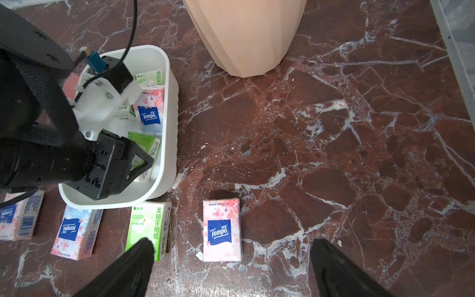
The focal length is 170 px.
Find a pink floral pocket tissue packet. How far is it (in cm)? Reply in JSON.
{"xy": [221, 228], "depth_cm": 22.9}
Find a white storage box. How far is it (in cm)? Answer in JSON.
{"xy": [146, 58], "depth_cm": 29.8}
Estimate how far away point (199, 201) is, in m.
0.272
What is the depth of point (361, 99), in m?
0.276
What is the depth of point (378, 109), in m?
0.268
